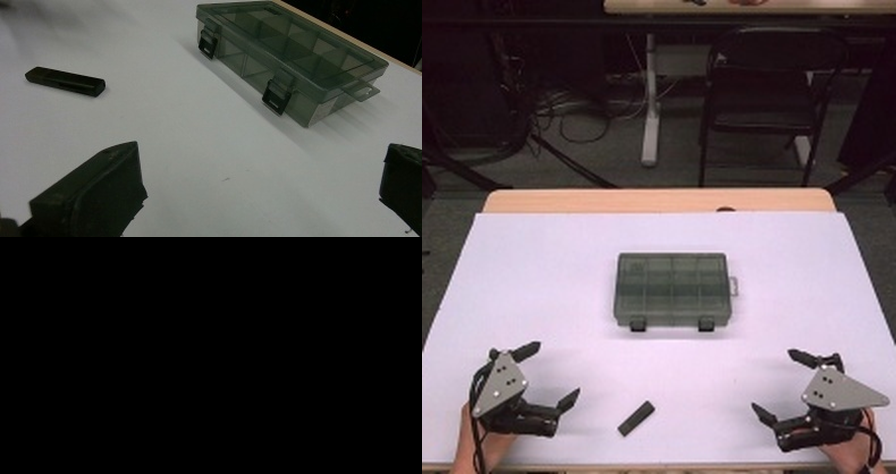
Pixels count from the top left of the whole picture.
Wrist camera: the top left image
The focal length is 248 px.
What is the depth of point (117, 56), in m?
0.267
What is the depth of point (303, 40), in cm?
31.4
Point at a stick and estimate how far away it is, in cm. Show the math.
Location: (63, 79)
Edge pixels: (28, 72), (103, 89)
Apparent span = √((103 − 28)² + (89 − 72)²) = 77 px
Actual span ≈ 6.4 cm
Distance from the camera = focal length × actual span ÷ apparent span = 248 × 6.4 ÷ 77 = 20.6 cm
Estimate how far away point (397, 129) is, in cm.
26.7
